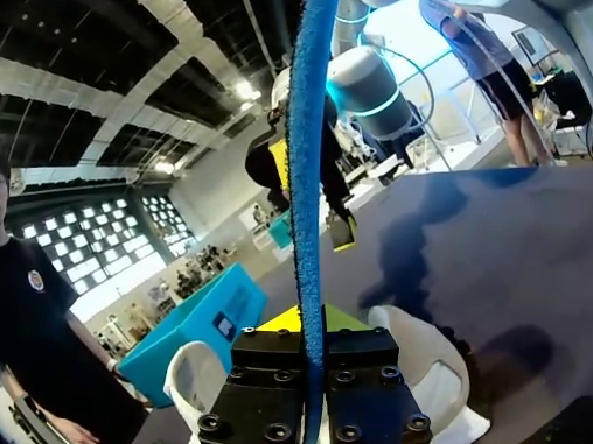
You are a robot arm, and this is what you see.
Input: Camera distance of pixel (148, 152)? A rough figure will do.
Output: About 714 cm.
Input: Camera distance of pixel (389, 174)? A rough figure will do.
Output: About 363 cm.
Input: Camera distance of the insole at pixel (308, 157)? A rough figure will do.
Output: About 6 cm.
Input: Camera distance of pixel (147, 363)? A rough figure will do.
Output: About 37 cm.
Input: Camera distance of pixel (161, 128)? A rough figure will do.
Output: About 630 cm.
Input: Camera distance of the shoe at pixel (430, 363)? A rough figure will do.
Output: About 10 cm.
